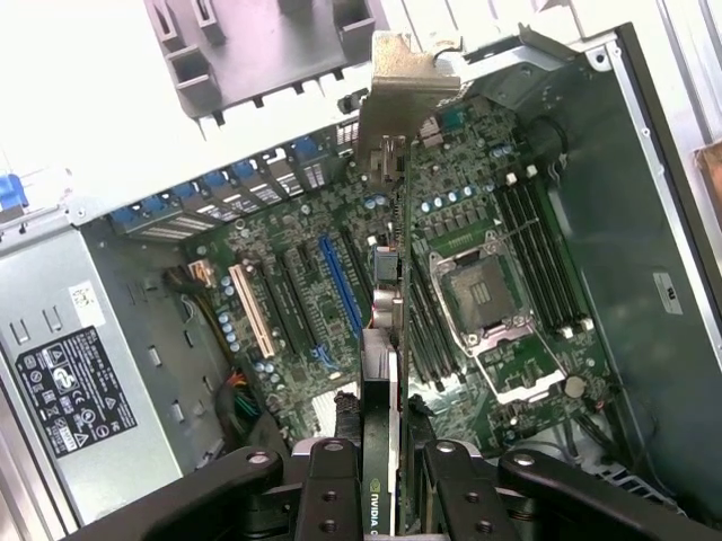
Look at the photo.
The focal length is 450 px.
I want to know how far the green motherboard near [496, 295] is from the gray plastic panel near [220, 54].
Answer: Looks like 33.9 cm.
